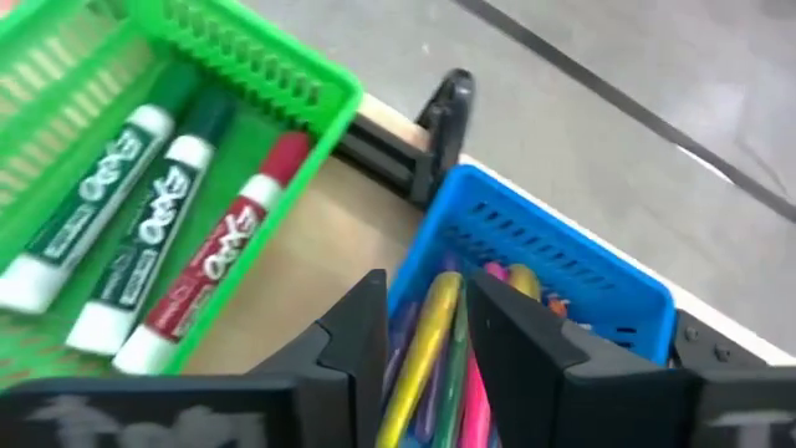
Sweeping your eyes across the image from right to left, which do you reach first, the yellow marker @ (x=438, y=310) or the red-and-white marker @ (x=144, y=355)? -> The yellow marker
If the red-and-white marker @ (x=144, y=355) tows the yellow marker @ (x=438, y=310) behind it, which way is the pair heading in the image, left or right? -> Left
